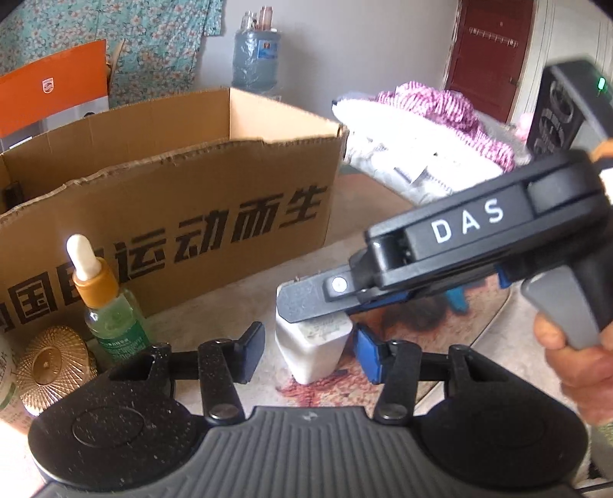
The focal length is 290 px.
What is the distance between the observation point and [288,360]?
0.159 m

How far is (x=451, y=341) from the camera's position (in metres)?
0.201

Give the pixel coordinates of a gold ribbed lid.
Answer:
(54, 368)

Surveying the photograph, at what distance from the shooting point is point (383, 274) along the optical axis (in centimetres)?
8.4

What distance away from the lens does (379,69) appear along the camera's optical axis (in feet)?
6.154

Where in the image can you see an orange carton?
[54,88]

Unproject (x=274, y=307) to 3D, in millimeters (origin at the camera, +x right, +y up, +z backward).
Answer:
(-25, -34, -209)

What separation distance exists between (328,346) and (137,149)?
0.320 m

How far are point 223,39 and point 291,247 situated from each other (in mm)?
1683

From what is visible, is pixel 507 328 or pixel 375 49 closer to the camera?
pixel 507 328

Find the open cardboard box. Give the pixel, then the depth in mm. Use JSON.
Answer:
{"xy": [215, 192], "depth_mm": 159}

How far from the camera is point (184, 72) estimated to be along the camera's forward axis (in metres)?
1.247

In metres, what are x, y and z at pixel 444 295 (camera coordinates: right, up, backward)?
(0.125, -0.031, -0.239)

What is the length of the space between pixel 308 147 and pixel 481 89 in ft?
9.647

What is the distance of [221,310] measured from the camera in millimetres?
200

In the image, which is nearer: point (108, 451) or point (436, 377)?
point (108, 451)

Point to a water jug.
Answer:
(255, 58)

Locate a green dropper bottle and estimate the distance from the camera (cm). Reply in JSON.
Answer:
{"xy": [111, 307], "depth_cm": 11.5}

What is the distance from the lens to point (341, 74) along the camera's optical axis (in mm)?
1765

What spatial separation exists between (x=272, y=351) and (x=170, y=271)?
0.086 m

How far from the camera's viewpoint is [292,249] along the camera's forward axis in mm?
241

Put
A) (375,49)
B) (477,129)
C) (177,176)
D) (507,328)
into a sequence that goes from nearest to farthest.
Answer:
(177,176), (507,328), (477,129), (375,49)
